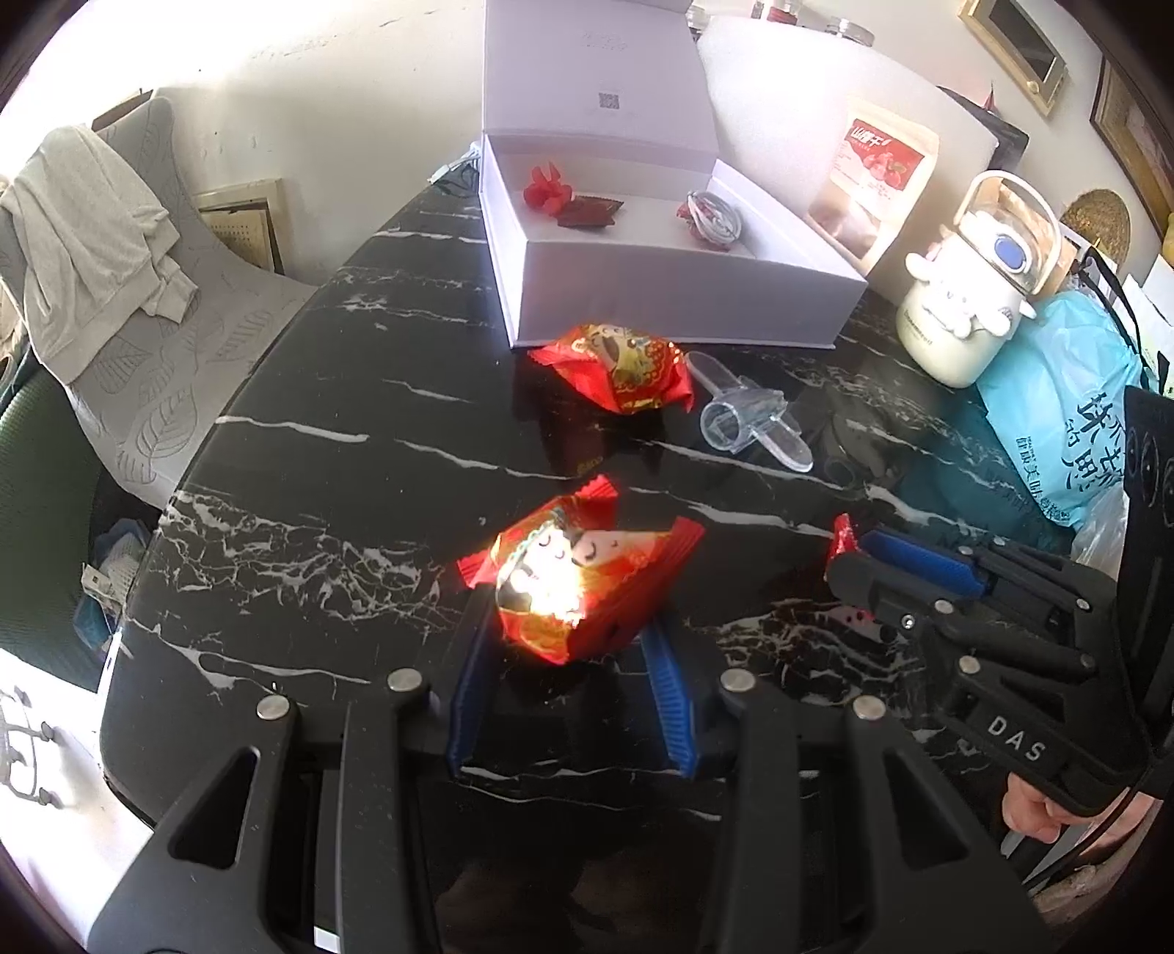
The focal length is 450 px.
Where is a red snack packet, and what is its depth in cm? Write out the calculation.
Location: (629, 372)
Edges: (538, 348), (692, 390)
Size in the image = sqrt((692 - 538)**2 + (390 - 348)**2) = 160 px
Real size ~ 6.7 cm
Depth = focal length * real size / size in the image = 450 * 6.7 / 160 = 18.8 cm
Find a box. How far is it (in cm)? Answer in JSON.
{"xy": [593, 87], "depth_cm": 29.7}
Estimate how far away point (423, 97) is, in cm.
47.7
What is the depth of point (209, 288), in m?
0.557
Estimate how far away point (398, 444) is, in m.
0.177
